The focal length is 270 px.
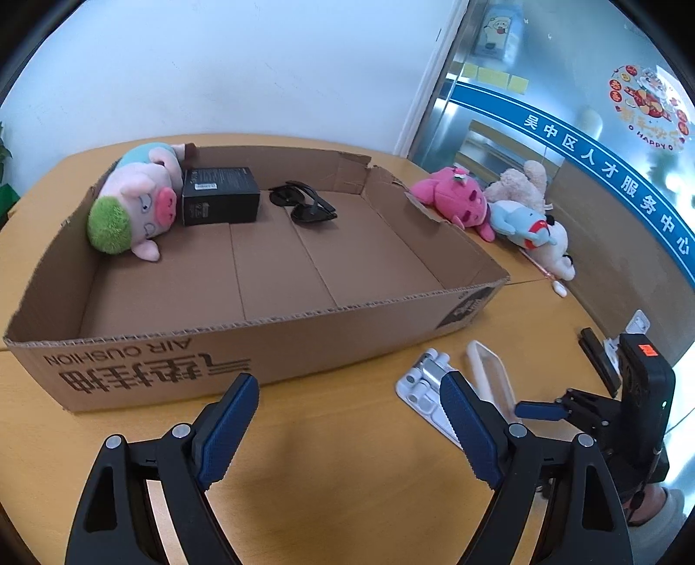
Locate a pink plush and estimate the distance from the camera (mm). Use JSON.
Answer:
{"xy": [450, 198], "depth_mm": 531}

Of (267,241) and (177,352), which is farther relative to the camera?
(267,241)

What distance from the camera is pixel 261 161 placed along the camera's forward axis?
37.4 centimetres

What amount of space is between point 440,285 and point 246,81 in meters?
0.84

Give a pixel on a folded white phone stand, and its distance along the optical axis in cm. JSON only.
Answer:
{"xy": [424, 389], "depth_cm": 21.1}

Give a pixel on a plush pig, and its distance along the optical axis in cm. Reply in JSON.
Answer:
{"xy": [135, 204], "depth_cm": 18.7}

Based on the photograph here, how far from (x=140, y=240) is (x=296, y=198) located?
23.8cm

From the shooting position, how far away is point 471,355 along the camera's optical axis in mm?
254

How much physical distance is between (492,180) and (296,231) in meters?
0.84

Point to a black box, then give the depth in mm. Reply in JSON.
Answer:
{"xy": [220, 196], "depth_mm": 279}

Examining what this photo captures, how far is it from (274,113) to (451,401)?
37.83 inches

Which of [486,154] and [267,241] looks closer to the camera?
[267,241]

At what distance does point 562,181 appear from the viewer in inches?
22.37

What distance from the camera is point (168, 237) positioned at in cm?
25.9

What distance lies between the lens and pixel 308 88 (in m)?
0.69

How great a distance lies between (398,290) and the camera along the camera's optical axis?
12.50 inches

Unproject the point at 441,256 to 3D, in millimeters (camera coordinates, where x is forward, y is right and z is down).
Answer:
(353, 131, -63)

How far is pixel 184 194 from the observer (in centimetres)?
25.7

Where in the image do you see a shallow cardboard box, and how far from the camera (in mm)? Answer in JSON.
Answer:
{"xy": [269, 348], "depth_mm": 149}

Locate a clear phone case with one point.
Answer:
(487, 370)

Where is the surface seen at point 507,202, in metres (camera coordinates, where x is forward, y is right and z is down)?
(0.573, 0.414, -0.258)

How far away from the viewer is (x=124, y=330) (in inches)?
6.61
